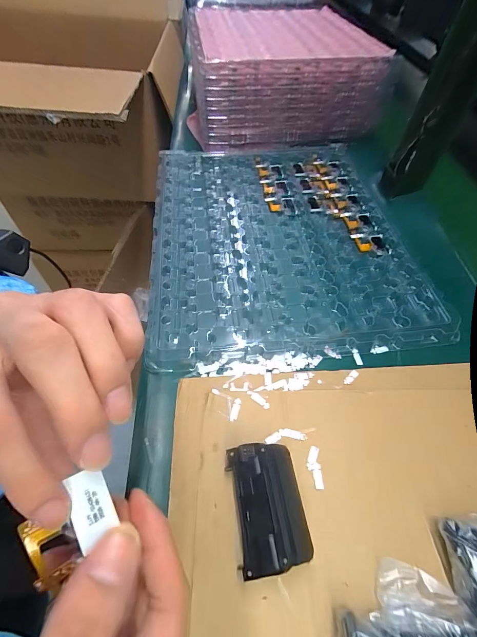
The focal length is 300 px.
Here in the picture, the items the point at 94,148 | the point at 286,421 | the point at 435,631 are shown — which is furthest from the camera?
the point at 94,148

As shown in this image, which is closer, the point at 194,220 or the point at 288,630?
the point at 288,630

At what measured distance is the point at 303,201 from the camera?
415mm

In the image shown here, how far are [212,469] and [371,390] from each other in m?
0.148

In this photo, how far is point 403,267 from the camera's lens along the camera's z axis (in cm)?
34.8

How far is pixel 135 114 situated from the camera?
574 millimetres

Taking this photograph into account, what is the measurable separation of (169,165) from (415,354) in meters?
0.421

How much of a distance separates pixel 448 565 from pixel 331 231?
331 millimetres

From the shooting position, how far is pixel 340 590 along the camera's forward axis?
0.183m

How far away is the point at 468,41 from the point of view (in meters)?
0.297

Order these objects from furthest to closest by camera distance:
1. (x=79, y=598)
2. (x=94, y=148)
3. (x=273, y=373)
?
(x=94, y=148)
(x=273, y=373)
(x=79, y=598)

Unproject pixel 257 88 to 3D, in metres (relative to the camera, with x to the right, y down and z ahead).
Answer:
(0.029, -0.344, 0.449)

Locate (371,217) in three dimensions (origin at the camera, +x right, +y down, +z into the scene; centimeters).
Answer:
(17.6, -13.5, 39.9)

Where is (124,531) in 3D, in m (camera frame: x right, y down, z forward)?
(-0.045, 0.084, 0.118)

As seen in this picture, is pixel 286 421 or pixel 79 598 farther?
pixel 286 421

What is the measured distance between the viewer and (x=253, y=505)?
192 millimetres

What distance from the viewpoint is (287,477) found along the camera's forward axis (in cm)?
20.8

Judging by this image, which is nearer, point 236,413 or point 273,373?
point 236,413

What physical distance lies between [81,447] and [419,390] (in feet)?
0.847

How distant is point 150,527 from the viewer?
5.51 inches

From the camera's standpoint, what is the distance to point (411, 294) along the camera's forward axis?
12.78 inches

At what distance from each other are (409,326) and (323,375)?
0.101 meters

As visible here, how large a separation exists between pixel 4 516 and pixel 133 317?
262 millimetres
